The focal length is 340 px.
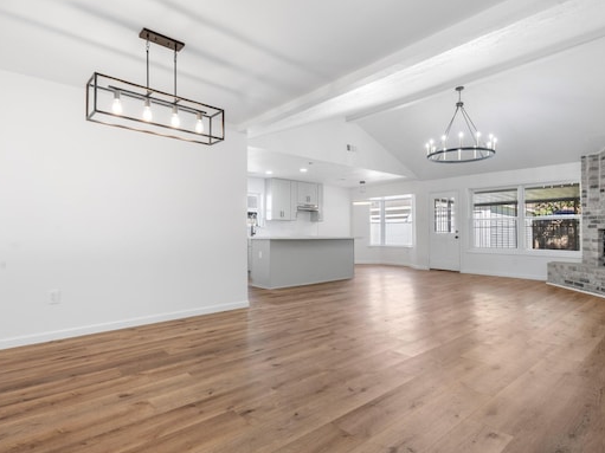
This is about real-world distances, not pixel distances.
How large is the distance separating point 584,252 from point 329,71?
242 inches

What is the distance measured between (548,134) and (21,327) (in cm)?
806

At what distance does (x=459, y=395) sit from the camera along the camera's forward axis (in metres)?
2.16

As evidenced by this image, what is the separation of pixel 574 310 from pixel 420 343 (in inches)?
107

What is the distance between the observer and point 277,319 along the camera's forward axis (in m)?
4.04

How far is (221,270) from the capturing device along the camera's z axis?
177 inches

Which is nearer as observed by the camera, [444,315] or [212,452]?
[212,452]

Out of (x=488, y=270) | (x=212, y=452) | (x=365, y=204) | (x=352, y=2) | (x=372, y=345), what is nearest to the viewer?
(x=212, y=452)

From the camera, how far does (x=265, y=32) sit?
2.48 meters

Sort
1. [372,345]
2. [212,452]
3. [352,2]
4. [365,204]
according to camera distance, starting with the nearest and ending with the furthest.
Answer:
[212,452] < [352,2] < [372,345] < [365,204]

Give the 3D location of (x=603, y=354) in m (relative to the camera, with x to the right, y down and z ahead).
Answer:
(2.53, 1.07, 2.82)

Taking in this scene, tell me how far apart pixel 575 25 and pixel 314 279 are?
525cm

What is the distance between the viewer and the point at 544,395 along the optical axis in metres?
2.14

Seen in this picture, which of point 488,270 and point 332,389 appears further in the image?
point 488,270

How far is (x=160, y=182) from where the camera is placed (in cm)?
398

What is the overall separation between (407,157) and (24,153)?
7225 mm

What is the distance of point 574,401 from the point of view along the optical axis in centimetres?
206

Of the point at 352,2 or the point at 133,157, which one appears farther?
the point at 133,157

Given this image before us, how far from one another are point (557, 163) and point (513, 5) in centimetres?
607

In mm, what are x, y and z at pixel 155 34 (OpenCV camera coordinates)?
(-1072, -1406, 2495)

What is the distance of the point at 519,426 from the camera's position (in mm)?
1808

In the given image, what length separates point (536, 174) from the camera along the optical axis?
7.14 metres

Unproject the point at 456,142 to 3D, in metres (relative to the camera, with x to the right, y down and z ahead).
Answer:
(3.22, -1.76, 7.02)
